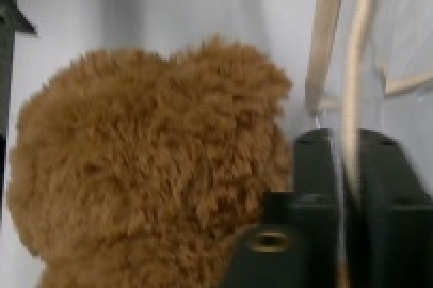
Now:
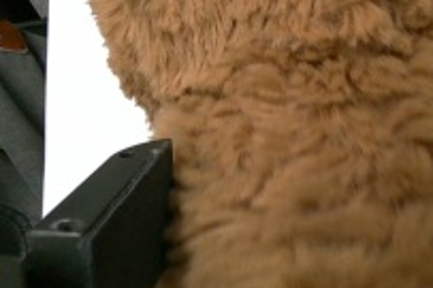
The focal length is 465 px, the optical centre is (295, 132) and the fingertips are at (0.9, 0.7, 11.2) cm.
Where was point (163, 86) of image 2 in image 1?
[46, 254]
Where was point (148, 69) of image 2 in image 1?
[38, 245]
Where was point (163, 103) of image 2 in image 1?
[49, 263]
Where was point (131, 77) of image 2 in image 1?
[33, 243]
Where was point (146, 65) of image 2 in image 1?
[37, 242]
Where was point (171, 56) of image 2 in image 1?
[48, 239]
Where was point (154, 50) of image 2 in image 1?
[39, 235]
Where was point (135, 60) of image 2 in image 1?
[32, 239]
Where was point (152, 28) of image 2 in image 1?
[36, 225]
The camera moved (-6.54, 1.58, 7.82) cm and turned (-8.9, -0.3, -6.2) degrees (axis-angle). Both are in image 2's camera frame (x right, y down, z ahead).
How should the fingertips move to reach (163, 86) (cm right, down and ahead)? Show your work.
In image 1: (46, 254)
Lens distortion: small
Without the rotation = (46, 254) rotated by (8.9, 0.3, 6.2) degrees = (47, 153)
Shift in x = 47 - 163 = -116 px
Pixels from centre = 47 - 295 = -248 px
Depth = (focal length * move right - pixels from centre * move ahead) / shift = (465 * (-6.54) - (-248) * 7.82) / (-116) = (-3041.1 - (-1939.36)) / (-116) = -1101.74 / (-116) = 9.5 cm
Right of the camera = (x - centre x) * depth / focal length = (163 - 295) * 9.5 / 465 = -2.7 cm
Down from the camera = (y - centre y) * depth / focal length = (86 - 132) * 9.5 / 465 = -0.9 cm
Offset = (right, down, depth) - fingertips = (-2.7, -0.9, 9.5) - (0.9, 0.7, 11.2) = (-3.6, -1.6, -1.7) cm
Would the fingertips close on that exact spot? no
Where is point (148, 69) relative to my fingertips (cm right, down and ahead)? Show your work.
In image 1: (38, 245)
Lens distortion: small
Without the rotation = (38, 245) rotated by (8.9, 0.3, 6.2) degrees = (40, 143)
Shift in x = 40 - 148 = -108 px
Pixels from centre = 40 - 295 = -255 px
Depth = (focal length * move right - pixels from centre * move ahead) / shift = (465 * (-6.54) - (-255) * 7.82) / (-108) = (-3041.1 - (-1994.1)) / (-108) = -1047 / (-108) = 9.7 cm
Right of the camera = (x - centre x) * depth / focal length = (148 - 295) * 9.7 / 465 = -3.1 cm
Down from the camera = (y - centre y) * depth / focal length = (69 - 132) * 9.7 / 465 = -1.3 cm
Offset = (right, down, depth) - fingertips = (-3.1, -1.3, 9.7) - (0.9, 0.7, 11.2) = (-4.0, -2.0, -1.5) cm
Would the fingertips close on that exact spot? no
